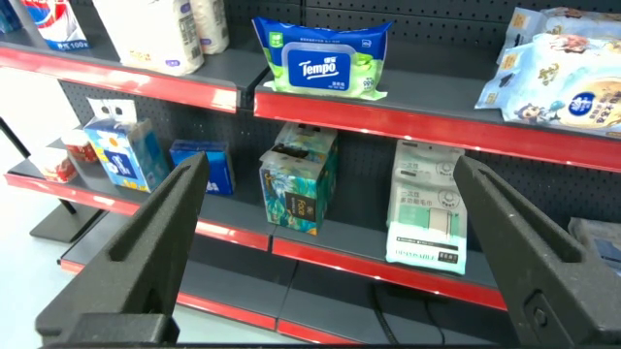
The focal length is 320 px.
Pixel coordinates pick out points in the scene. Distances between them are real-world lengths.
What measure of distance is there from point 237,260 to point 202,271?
0.118 meters

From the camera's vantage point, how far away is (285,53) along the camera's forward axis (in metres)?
0.481

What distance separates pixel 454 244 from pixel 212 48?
658 mm

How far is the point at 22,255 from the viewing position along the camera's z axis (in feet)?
3.879

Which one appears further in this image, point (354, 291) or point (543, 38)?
point (354, 291)

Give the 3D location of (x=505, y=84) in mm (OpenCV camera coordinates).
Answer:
(277, -135, 456)

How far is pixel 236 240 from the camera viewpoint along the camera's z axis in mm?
787

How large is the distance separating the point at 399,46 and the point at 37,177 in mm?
999

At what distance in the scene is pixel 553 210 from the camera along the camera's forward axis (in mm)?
867

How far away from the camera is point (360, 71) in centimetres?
47.5

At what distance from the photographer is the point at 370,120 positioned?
0.497 metres

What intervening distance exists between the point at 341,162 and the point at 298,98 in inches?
17.60

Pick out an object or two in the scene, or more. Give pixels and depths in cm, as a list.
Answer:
- teal box (299, 189): 69.4 cm

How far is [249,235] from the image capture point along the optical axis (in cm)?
78.2

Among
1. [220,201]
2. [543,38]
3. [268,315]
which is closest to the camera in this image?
[543,38]

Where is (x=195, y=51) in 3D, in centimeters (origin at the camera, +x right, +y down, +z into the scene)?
(-19.8, -21.9, 54.8)

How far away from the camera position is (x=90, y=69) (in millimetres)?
580
